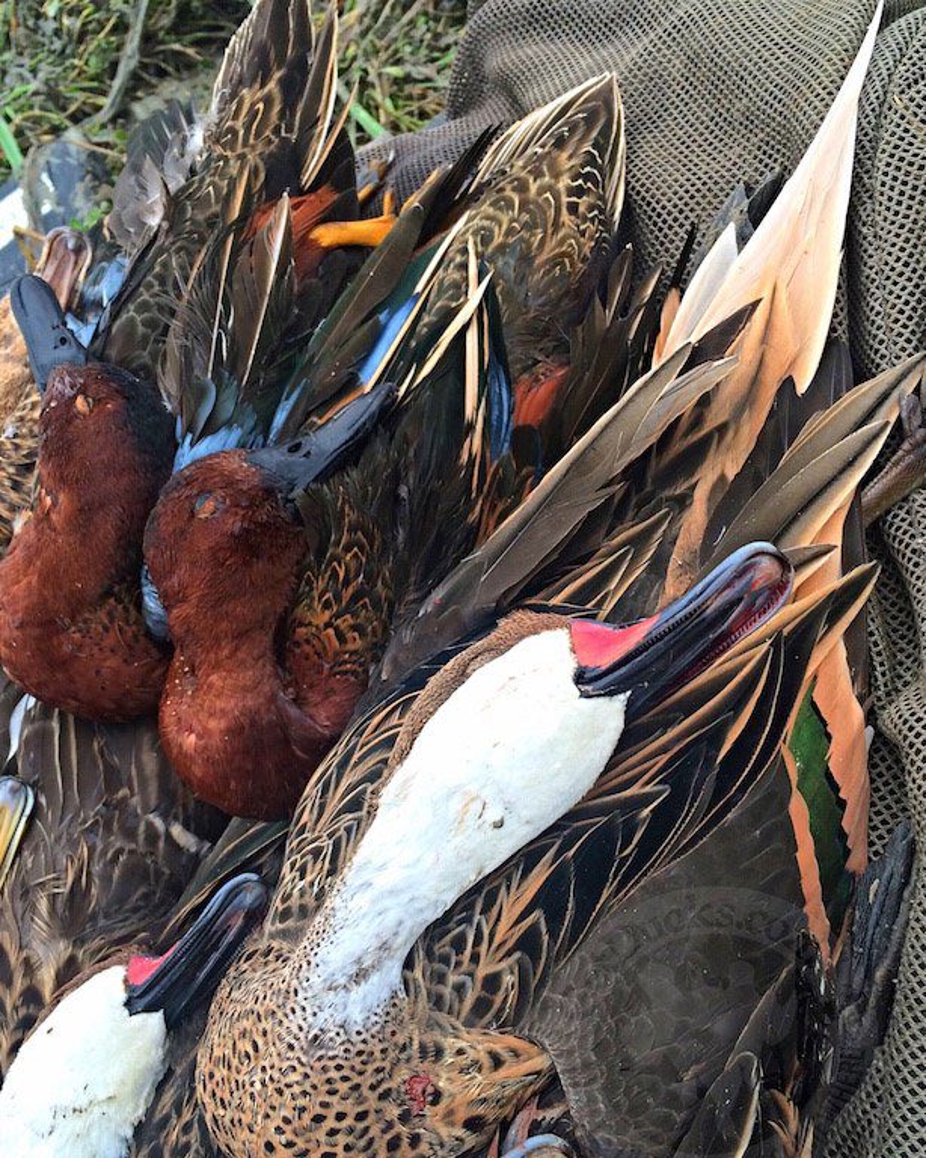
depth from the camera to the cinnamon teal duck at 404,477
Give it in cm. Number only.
45.7
